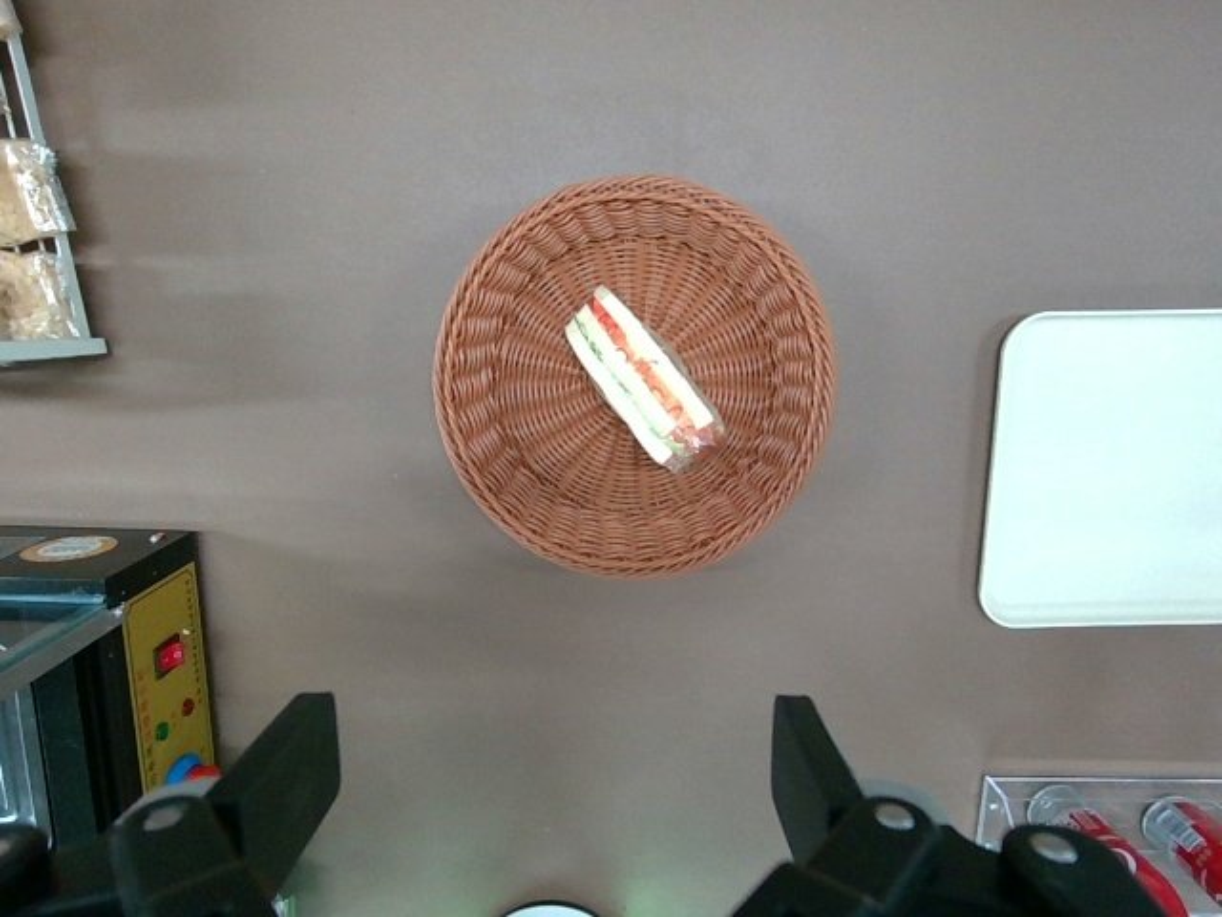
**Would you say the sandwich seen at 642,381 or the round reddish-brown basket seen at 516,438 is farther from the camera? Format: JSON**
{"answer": "round reddish-brown basket"}

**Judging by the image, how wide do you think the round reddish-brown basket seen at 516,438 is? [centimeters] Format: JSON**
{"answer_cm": 29.1}

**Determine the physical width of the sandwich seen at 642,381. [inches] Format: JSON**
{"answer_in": 2.1}

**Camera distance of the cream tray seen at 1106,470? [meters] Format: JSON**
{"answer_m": 0.609}

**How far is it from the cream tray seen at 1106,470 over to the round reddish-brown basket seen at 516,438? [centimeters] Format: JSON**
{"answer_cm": 48.6}

